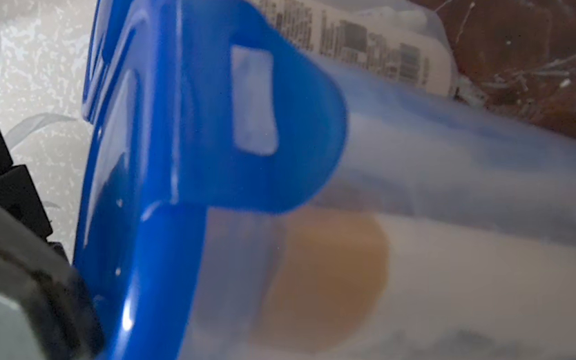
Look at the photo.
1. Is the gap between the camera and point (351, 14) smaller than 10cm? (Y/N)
N
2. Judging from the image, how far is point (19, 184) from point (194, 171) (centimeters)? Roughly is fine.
It's about 12cm.
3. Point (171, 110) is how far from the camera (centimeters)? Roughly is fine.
The camera is 6cm from point (171, 110).
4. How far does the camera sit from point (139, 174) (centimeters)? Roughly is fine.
Roughly 6cm.
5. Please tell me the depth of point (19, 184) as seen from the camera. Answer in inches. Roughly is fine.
The camera is 6in from point (19, 184).
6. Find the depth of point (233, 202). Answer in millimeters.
That's 65mm.
